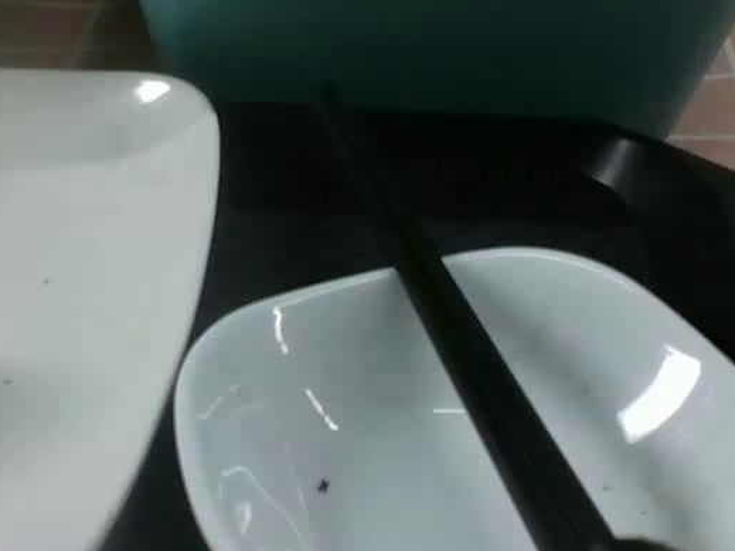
Q1. Tell me the distance from the camera to the point at (295, 504). Report lengths in cm. Write numbers in words.
A1. thirty centimetres

Q2. Any idea how far the point at (295, 504) is from the point at (46, 47), in cm? Write numbers in words.
A2. twenty-five centimetres

Q3. Given the point at (33, 194) and the point at (46, 47), return the one farther from the camera.
A3. the point at (46, 47)

Q4. Depth reading at the point at (350, 101), in cm? Write numbers in words.
A4. forty-two centimetres

Q5. Judge whether the point at (142, 55) lies more than 20 centimetres away from the camera.
A5. yes

Q6. What's the distance between the point at (142, 55) and the point at (33, 194), in cm? Write numbers in words.
A6. ten centimetres

